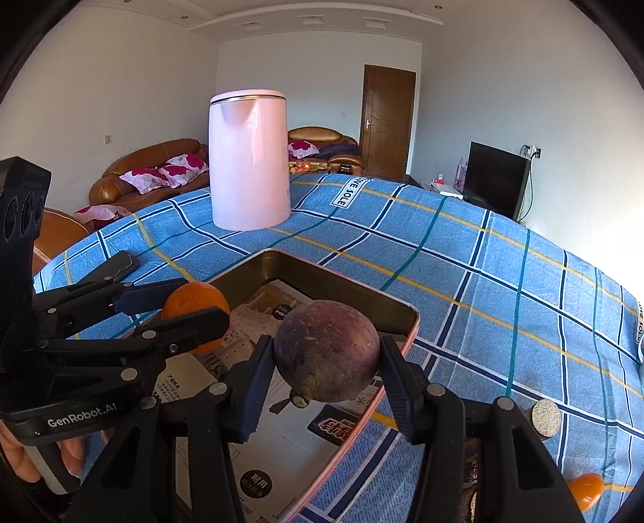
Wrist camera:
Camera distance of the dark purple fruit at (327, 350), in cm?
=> The depth is 9.5 cm.
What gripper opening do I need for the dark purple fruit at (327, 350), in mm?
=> Best guess: 47 mm.
